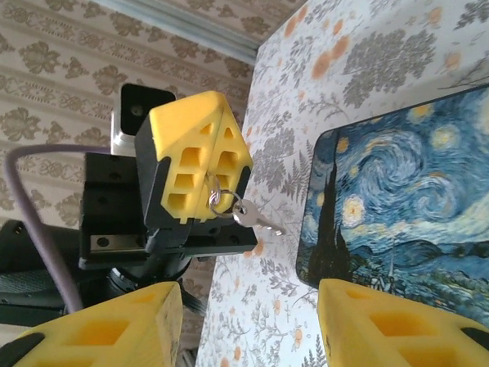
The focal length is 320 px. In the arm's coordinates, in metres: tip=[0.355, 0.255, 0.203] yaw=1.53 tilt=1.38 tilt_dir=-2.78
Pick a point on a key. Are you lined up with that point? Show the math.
Key: at (246, 214)
Spot straight below the gripper: right of the picture
Offset right in the picture ≈ -0.051 m
Offset up in the picture ≈ 0.063 m
Picture right, in the arm's axes = (cos(yaw), sin(yaw)) = (cos(1.53), sin(1.53)) = (0.041, 0.999)
Picture up, in the arm's axes = (-sin(yaw), cos(yaw)) = (-0.999, 0.041)
Move = offset right × picture right + offset up × picture up = -0.051 × (0.041, 0.999) + 0.063 × (-0.999, 0.041) = (-0.065, -0.048) m
Target = tip + move = (0.355, 0.255) + (-0.065, -0.048) = (0.290, 0.207) m
Length of the move = √((-0.065)² + (-0.048)²) = 0.081 m
Lined up (within 0.02 m)? 0.081 ≥ 0.02, so no
